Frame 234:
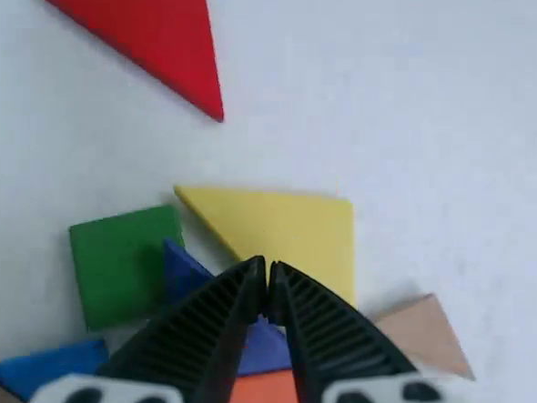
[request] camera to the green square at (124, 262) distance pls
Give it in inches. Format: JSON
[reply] {"value_in": 5.5}
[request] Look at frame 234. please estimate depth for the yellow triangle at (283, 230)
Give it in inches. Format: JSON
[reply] {"value_in": 6.0}
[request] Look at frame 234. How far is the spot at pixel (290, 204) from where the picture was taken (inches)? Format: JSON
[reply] {"value_in": 6.1}
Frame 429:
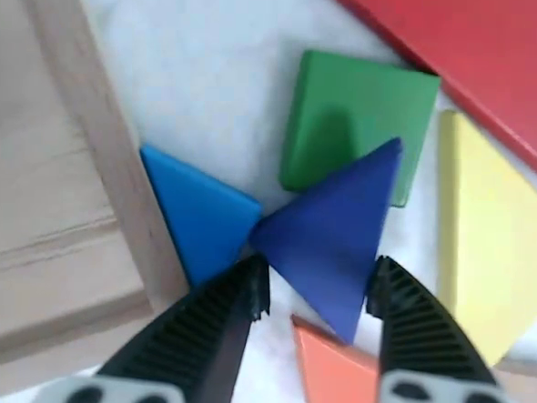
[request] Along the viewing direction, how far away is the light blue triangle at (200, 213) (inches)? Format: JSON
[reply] {"value_in": 4.3}
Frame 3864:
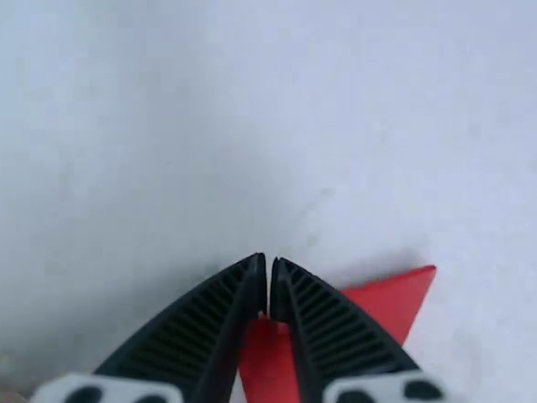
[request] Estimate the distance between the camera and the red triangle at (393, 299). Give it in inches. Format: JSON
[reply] {"value_in": 5.4}
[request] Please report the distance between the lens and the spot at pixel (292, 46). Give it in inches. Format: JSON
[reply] {"value_in": 6.4}
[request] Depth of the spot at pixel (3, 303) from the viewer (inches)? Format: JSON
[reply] {"value_in": 5.6}
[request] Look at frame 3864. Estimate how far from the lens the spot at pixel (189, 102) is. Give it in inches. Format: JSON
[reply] {"value_in": 6.2}
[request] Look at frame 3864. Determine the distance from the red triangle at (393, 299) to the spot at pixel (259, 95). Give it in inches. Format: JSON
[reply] {"value_in": 3.5}
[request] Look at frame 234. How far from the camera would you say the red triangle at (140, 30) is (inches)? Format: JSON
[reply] {"value_in": 6.6}
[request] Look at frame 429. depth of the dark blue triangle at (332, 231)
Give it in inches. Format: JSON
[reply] {"value_in": 4.0}
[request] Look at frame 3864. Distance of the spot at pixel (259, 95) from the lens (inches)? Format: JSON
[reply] {"value_in": 6.3}
